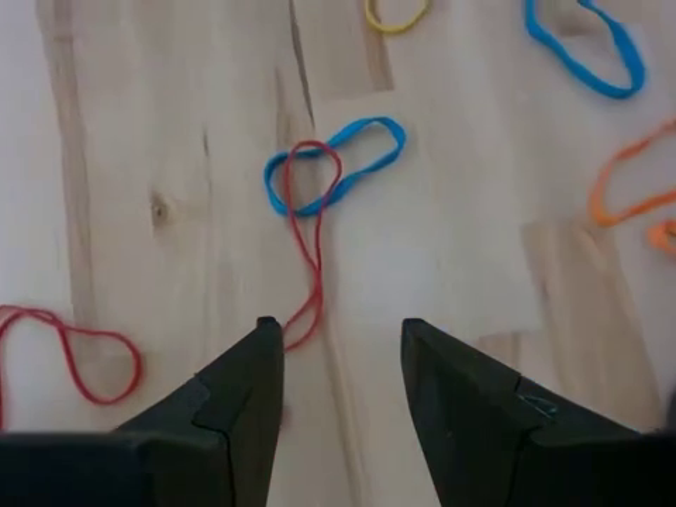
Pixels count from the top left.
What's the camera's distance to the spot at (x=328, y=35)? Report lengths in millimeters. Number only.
240
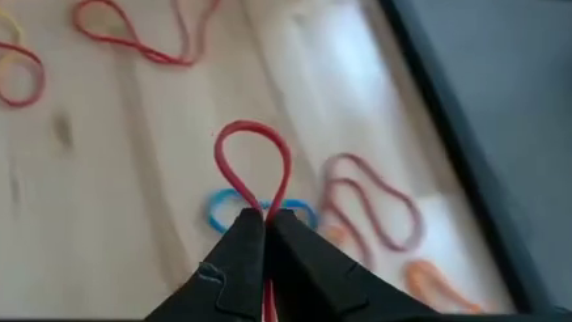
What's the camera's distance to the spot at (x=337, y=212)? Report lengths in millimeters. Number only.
286
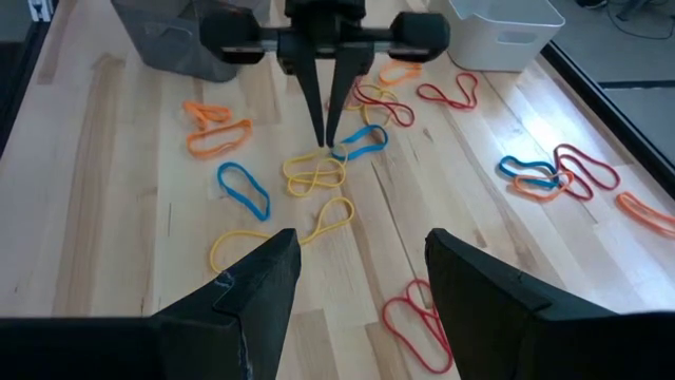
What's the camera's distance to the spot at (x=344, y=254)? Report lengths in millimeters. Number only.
317
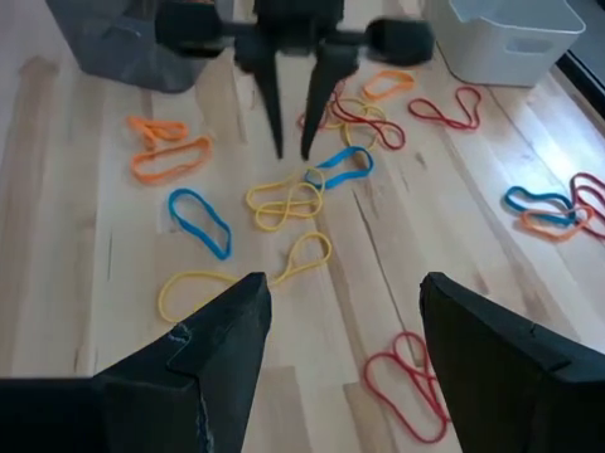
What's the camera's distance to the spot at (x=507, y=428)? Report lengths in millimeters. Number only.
68
